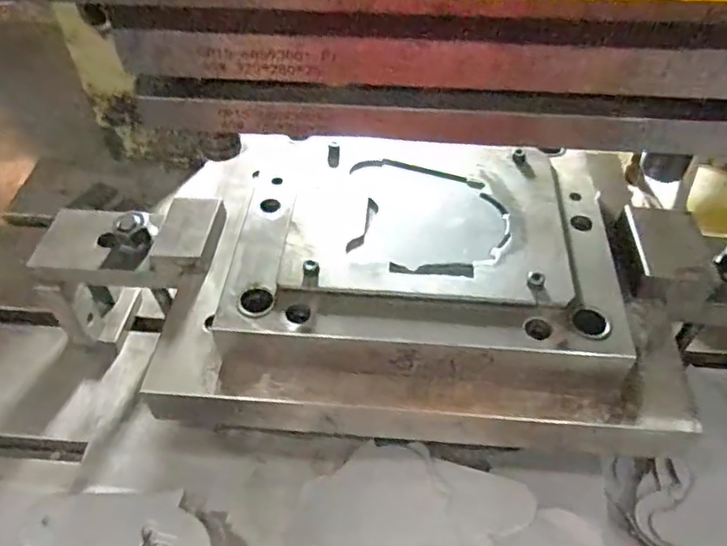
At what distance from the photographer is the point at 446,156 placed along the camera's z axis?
57.7 centimetres

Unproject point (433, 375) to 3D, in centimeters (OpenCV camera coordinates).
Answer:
(5.5, 8.1, 47.0)

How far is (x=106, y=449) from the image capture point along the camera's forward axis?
0.59m

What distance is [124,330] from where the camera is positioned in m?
0.68

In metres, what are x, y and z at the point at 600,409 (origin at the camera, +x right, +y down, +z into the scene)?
(0.185, 0.106, 0.466)

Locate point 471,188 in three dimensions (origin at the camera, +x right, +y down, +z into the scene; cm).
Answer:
(10.0, -7.8, 55.3)

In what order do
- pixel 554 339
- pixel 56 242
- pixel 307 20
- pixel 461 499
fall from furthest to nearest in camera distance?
pixel 56 242 → pixel 461 499 → pixel 554 339 → pixel 307 20

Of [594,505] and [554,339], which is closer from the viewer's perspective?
[554,339]

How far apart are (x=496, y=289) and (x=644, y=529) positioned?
0.24m

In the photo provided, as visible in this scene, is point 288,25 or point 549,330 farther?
point 549,330

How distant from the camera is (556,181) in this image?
0.55m

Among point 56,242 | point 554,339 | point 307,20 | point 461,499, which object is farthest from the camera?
point 56,242

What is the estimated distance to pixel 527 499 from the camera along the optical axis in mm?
509

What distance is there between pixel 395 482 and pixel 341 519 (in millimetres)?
58

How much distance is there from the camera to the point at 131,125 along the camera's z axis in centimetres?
85.2

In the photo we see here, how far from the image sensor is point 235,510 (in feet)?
1.80

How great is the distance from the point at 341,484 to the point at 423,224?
24.9cm

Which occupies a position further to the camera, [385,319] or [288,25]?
[385,319]

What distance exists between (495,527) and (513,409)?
4.48 inches

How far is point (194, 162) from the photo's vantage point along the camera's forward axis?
889mm

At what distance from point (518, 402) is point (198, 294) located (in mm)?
290

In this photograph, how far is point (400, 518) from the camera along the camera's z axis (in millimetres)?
526

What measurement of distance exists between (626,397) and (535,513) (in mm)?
125
